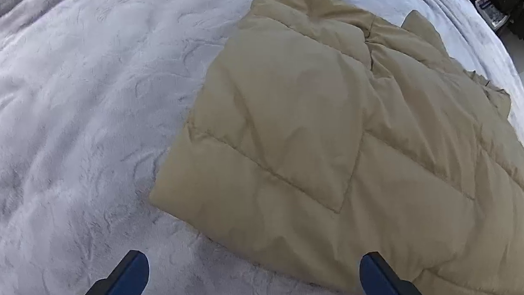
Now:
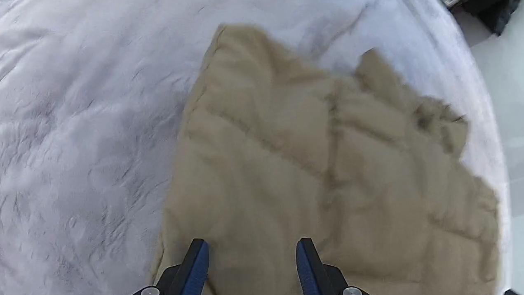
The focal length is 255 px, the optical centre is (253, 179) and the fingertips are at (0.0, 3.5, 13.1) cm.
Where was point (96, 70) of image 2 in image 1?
[59, 139]
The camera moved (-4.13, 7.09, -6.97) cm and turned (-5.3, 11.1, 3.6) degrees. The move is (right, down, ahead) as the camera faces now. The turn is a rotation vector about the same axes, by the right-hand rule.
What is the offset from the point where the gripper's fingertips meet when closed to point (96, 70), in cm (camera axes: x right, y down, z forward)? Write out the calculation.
In image 1: (59, 139)
Lens distortion: too large to triangulate
Estimated depth ≈ 20.1 cm
Right of the camera ≈ -15.5 cm
Down from the camera ≈ -10.7 cm
Offset = (right, down, depth) - fingertips = (-15.5, -10.7, 20.1) - (0.0, 3.5, 13.1) = (-15.5, -14.2, 7.0) cm
Would closing now pinch that exact spot? no
